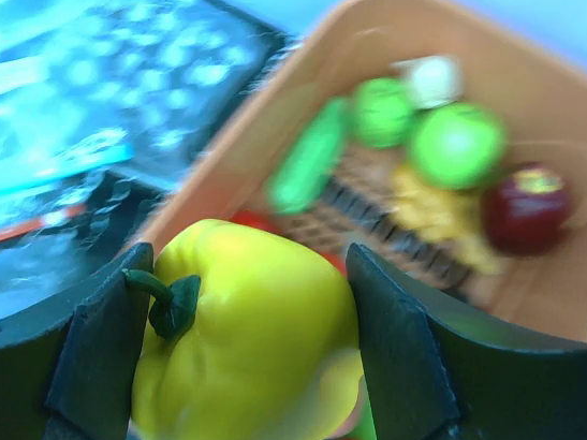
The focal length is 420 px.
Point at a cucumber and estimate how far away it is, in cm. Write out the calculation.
Location: (310, 157)
Endpoints: (275, 212), (350, 107)
Span in pixels = √((350 − 275)² + (212 − 107)²) = 129 px
Physical span ≈ 13.2 cm
Distance = focal length × physical span / span in pixels = 420 × 13.2 / 129 = 43.0 cm
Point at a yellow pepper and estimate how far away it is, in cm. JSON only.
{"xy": [251, 350], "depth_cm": 10.6}
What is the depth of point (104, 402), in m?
0.10
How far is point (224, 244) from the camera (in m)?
0.12
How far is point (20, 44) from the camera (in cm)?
48.7
